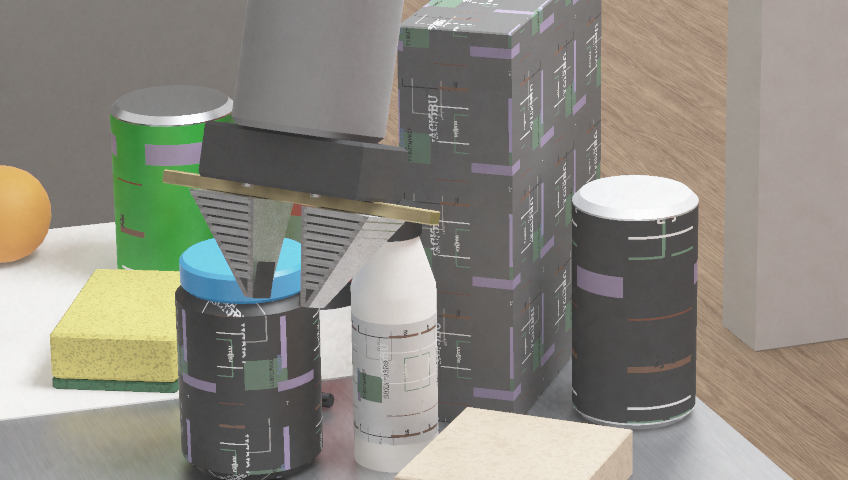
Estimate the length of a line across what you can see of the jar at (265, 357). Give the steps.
Physical span ≈ 7.2 cm
Edges: (178, 360), (320, 356)
Span in the image = √((320 − 178)² + (360 − 356)²) = 142 px
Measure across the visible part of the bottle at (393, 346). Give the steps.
Physical span ≈ 4.3 cm
Edges: (352, 347), (436, 345)
Span in the image = √((436 − 352)² + (347 − 345)²) = 84 px
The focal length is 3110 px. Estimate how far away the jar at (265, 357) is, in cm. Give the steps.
Distance = focal length × physical span ÷ span in the image = 3110 × 7.2 ÷ 142 = 157.7 cm
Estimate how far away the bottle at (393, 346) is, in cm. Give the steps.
Distance = focal length × physical span ÷ span in the image = 3110 × 4.3 ÷ 84 = 159.2 cm
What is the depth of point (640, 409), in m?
1.630
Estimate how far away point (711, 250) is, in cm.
450.3
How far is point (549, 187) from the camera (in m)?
1.662
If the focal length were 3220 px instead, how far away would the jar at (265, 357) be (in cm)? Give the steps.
Distance = focal length × physical span ÷ span in the image = 3220 × 7.2 ÷ 142 = 163.3 cm
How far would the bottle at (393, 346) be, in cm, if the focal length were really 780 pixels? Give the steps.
Distance = focal length × physical span ÷ span in the image = 780 × 4.3 ÷ 84 = 39.9 cm
